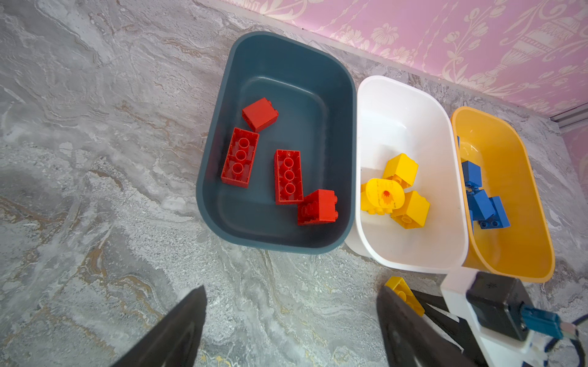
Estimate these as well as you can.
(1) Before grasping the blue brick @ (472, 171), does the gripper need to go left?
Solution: No.
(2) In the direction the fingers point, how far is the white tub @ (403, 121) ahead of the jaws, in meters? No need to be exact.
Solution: 0.30 meters.
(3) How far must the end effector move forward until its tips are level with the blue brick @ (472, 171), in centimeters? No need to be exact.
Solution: 27 centimeters.
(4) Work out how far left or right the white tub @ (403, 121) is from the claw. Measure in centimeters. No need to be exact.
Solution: Right 20 centimeters.
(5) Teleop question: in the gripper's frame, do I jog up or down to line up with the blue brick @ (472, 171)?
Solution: Down.
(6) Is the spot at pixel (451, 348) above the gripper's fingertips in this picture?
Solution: No.
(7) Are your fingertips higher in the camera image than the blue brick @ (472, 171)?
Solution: No.
